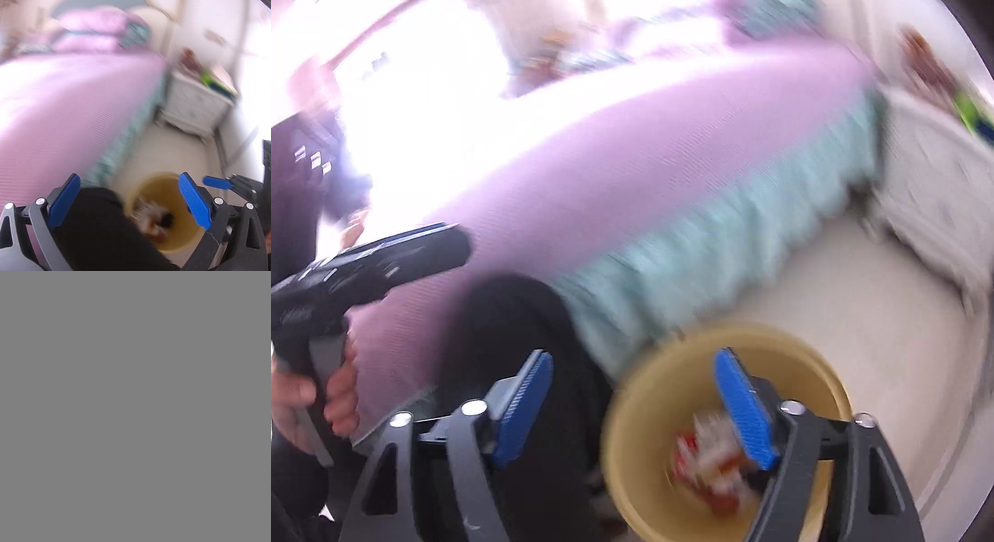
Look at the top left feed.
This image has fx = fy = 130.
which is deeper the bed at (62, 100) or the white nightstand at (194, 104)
It's the white nightstand.
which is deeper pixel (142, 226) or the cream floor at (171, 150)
It's the cream floor at (171, 150).
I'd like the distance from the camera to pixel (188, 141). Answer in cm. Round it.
Looks like 100 centimeters.
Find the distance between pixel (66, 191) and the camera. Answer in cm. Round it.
8 centimeters or so.
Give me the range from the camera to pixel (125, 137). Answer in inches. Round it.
Around 20 inches.
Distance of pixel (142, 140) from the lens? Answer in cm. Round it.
I'd say 91 centimeters.
